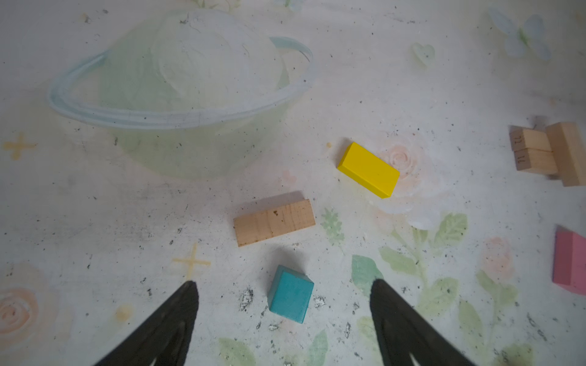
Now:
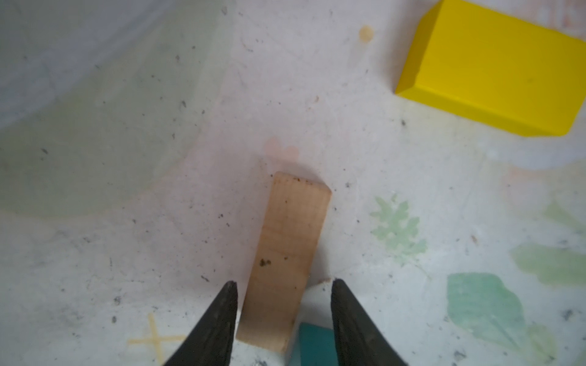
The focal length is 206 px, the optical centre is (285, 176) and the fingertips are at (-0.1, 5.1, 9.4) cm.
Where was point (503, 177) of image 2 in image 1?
[375, 213]
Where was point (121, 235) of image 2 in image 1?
[200, 193]
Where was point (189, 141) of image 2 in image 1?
[251, 161]
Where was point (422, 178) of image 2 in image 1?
[344, 205]
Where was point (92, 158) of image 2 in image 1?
[202, 154]
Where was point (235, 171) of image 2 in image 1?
[267, 179]
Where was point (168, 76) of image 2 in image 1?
[251, 134]
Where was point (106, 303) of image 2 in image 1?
[172, 230]
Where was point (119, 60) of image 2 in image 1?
[232, 122]
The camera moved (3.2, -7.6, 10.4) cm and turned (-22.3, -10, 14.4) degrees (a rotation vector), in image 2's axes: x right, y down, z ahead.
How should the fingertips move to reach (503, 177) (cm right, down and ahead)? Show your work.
In image 1: (375, 213)
Lens distortion: small
Corrected for the turn = (375, 213) rotated by (22.3, 10, -14.4) degrees = (422, 100)
Parallax in x = 422 - 503 = -81 px
Pixels from centre = 422 - 285 = 137 px
Depth = (focal length * move right - pixels from centre * move ahead) / parallax = (206 * 3.2 - 137 * 10.4) / (-81) = (659.2 - 1424.8) / (-81) = -765.6 / (-81) = 9.5 cm
Right of the camera = (x - centre x) * depth / focal length = (503 - 285) * 9.5 / 206 = 10.1 cm
Down from the camera = (y - centre y) * depth / focal length = (177 - 176) * 9.5 / 206 = 0.0 cm
From the fingertips = (right, down, depth) - fingertips = (10.1, 0.0, 9.5) - (-0.1, 5.1, 9.4) = (10.2, -5.1, 0.1) cm
Between the fingers? no
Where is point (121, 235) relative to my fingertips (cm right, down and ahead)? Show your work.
In image 1: (200, 193)
Lens distortion: small
Corrected for the turn = (200, 193) rotated by (22.3, 10, -14.4) degrees = (235, 129)
Parallax in x = 235 - 121 = 114 px
Pixels from centre = 235 - 285 = -50 px
Depth = (focal length * move right - pixels from centre * move ahead) / parallax = (206 * 3.2 - (-50) * 10.4) / 114 = (659.2 - (-520)) / 114 = 1179.2 / 114 = 10.3 cm
Right of the camera: about -8.2 cm
Down from the camera: about 2.8 cm
From the fingertips = (right, down, depth) - fingertips = (-8.2, 2.8, 10.3) - (-0.1, 5.1, 9.4) = (-8.1, -2.3, 0.9) cm
Between the fingers? no
